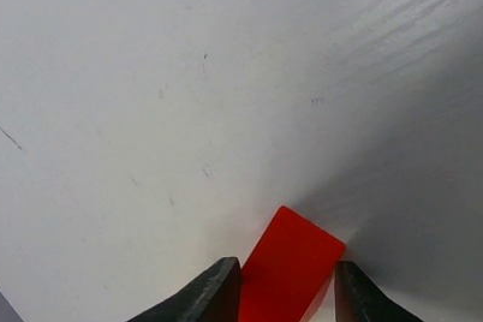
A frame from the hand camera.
The gap from the gripper tips to the red wedge near (282, 286) is around 6 mm.
